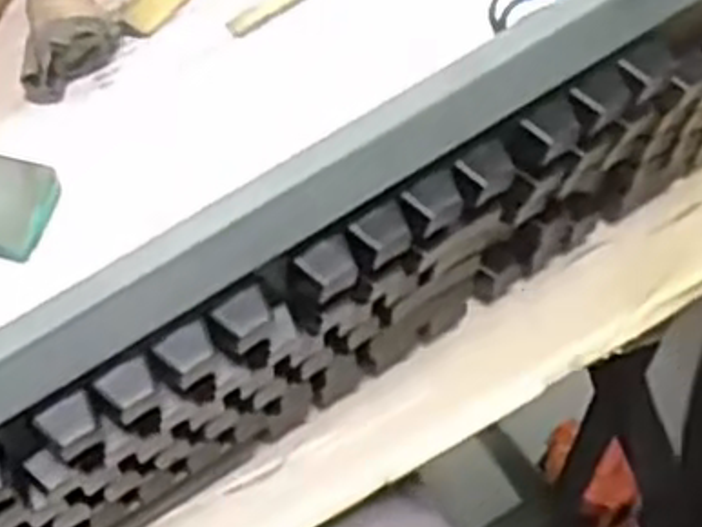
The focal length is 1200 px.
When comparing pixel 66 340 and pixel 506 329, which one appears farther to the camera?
pixel 506 329

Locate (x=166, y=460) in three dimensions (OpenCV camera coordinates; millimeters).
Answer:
(-60, 64, 387)

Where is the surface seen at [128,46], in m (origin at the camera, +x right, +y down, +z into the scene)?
(-0.101, -0.098, 0.539)

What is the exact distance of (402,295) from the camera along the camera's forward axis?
0.402 meters

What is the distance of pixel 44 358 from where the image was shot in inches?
12.72

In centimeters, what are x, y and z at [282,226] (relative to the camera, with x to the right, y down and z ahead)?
(-1.9, -1.1, 34.2)

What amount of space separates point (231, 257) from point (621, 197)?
0.640ft

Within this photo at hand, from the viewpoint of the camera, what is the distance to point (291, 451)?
1.464 feet

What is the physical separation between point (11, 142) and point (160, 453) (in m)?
0.193

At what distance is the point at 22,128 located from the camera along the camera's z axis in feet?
1.699

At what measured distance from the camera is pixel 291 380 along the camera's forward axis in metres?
0.401

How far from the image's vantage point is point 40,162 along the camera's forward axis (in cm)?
51.1

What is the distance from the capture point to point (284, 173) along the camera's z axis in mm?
352

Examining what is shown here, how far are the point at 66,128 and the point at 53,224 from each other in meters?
0.049

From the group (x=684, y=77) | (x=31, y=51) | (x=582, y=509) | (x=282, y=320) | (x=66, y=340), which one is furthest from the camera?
(x=582, y=509)

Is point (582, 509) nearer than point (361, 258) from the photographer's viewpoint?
No

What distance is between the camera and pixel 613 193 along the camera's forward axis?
1.556 ft

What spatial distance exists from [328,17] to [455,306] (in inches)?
6.67

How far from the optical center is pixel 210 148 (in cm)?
52.3

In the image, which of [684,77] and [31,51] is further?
[31,51]

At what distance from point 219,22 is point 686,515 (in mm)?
362

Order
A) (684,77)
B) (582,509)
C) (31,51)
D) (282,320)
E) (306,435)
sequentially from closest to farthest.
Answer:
1. (282,320)
2. (684,77)
3. (306,435)
4. (31,51)
5. (582,509)

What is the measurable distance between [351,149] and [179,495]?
0.487 feet
